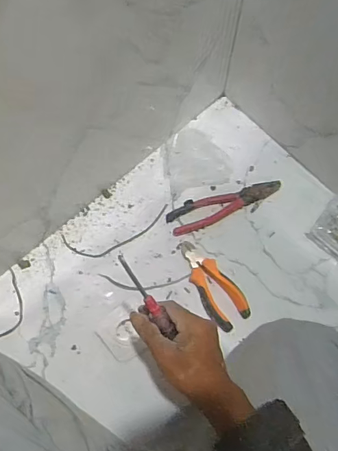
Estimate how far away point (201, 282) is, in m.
0.677
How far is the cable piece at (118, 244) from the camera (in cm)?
72.4
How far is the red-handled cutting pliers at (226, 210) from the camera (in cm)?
72.4
